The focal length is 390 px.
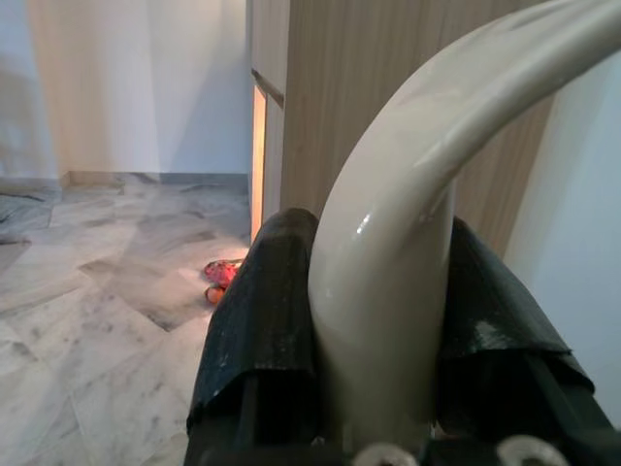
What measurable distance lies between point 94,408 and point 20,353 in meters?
0.35

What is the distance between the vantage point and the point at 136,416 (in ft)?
3.26

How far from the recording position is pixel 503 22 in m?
0.07

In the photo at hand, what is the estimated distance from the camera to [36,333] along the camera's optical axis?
1.24 m

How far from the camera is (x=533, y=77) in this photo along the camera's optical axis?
65 mm

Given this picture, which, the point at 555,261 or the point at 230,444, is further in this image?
the point at 555,261

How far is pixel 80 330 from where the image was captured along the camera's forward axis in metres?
1.28

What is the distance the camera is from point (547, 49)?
0.209 feet

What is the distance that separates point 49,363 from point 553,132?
1.44 metres

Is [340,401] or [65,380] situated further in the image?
[65,380]

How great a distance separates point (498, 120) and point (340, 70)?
0.62m

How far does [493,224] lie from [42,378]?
1.25 meters

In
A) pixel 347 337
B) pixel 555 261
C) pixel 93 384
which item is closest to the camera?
pixel 347 337

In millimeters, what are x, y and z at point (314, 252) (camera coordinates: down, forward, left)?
(4, 63, -1)

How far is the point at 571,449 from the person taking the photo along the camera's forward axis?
63 millimetres

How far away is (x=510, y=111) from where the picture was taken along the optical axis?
0.07 metres

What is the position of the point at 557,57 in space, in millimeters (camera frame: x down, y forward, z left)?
(-28, 64, -40)

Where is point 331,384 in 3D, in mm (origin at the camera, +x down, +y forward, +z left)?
(24, 61, -3)

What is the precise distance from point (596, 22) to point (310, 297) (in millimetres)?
61

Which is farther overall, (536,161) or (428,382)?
(536,161)

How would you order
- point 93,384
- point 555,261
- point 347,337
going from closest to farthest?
point 347,337
point 555,261
point 93,384

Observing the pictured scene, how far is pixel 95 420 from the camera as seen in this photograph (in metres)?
0.97

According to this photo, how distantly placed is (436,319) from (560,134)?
93.1 cm
